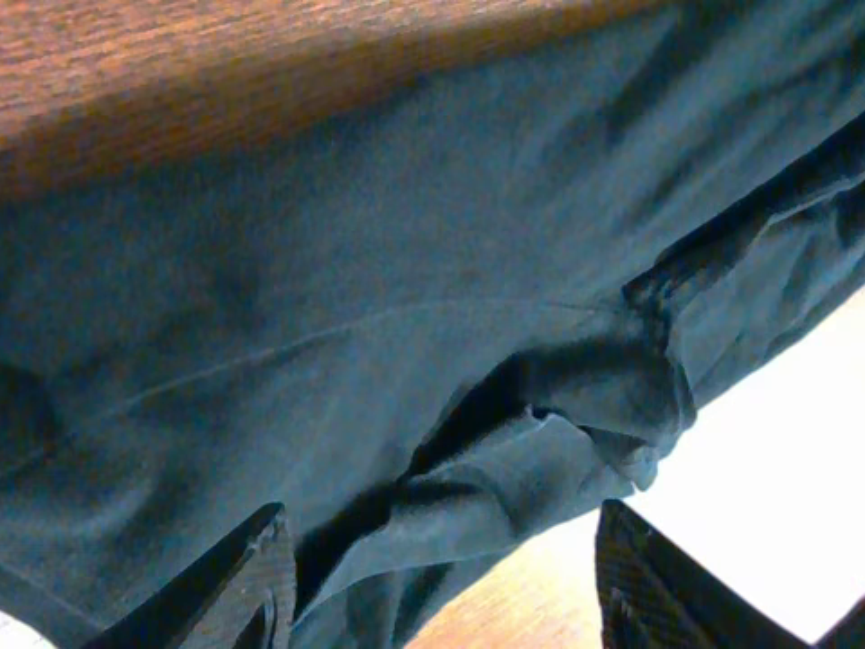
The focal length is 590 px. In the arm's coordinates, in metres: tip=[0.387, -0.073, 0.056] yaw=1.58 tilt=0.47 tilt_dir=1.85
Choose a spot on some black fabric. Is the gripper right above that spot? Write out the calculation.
Black fabric: at (393, 325)
Where the gripper would land: (340, 390)
Gap right in the picture ≈ 0.015 m
Gap up in the picture ≈ 0.014 m
Picture right, in the arm's axes = (cos(yaw), sin(yaw)) = (cos(1.58), sin(1.58)) = (-0.009, 1.000)
Picture up, in the arm's axes = (-sin(yaw), cos(yaw)) = (-1.000, -0.009)
Move = gap right × picture right + gap up × picture up = 0.015 × (-0.009, 1.000) + 0.014 × (-1.000, -0.009) = (-0.014, 0.015) m
Target = tip + move = (0.387, -0.073) + (-0.014, 0.015) = (0.373, -0.058) m
Distance to move = √((-0.014)² + 0.015²) = 0.021 m
Lined up (within 0.02 m)? 0.021 ≥ 0.02, so no
